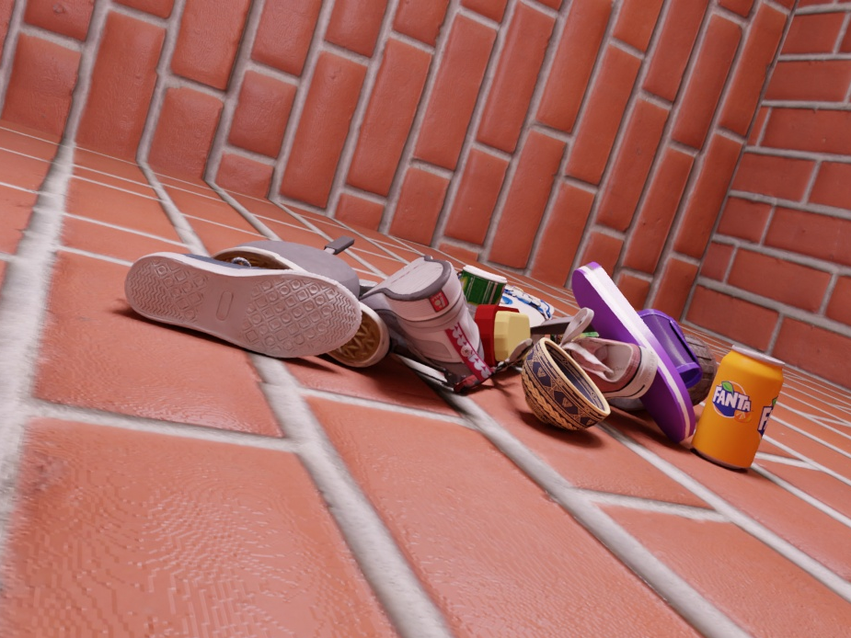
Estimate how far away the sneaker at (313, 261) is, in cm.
94.6
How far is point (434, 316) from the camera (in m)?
0.914
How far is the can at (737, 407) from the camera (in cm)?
105.7
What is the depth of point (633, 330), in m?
1.068
